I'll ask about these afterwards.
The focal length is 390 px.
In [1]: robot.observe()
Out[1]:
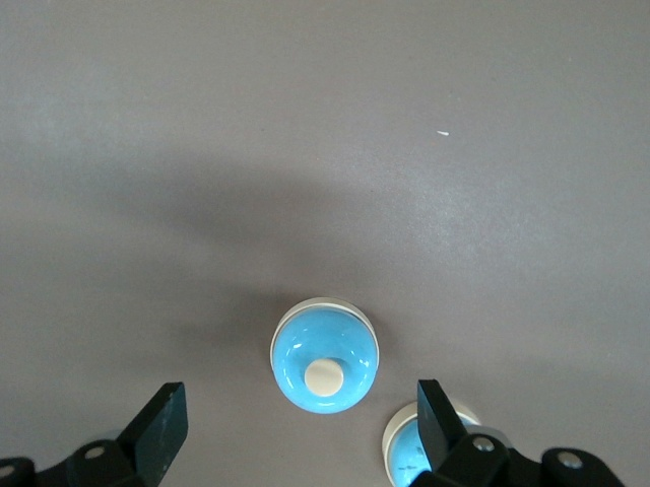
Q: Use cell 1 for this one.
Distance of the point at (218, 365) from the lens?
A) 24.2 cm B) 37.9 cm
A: A
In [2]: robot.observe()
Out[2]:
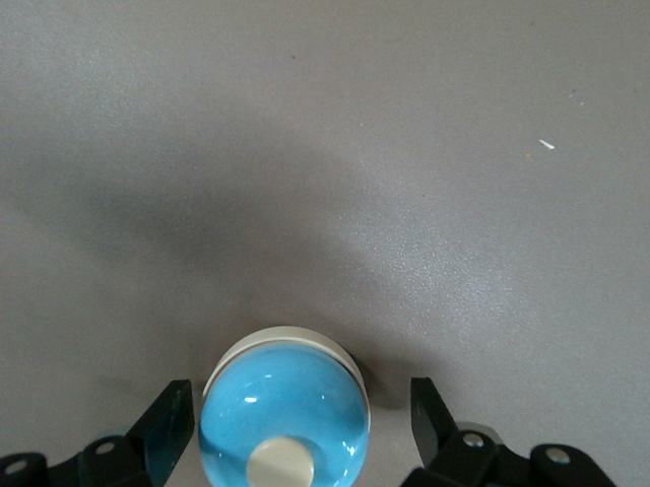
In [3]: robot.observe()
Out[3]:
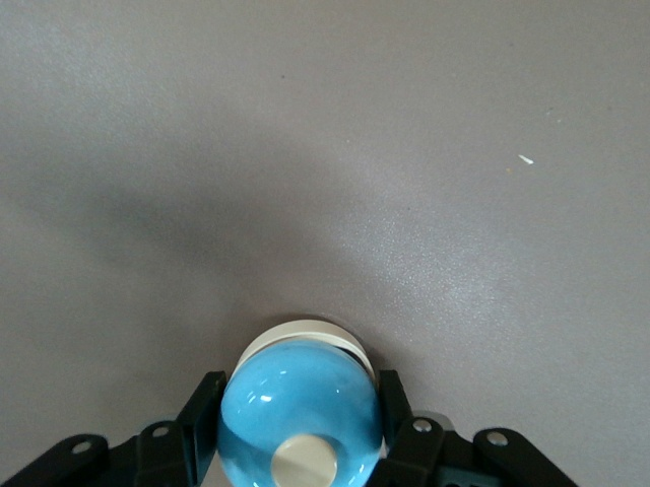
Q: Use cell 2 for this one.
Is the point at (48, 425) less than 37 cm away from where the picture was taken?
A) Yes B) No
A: A
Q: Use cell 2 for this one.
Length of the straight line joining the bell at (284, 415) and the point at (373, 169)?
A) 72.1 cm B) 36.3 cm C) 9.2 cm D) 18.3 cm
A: C
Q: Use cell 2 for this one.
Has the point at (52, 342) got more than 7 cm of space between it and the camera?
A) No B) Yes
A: B
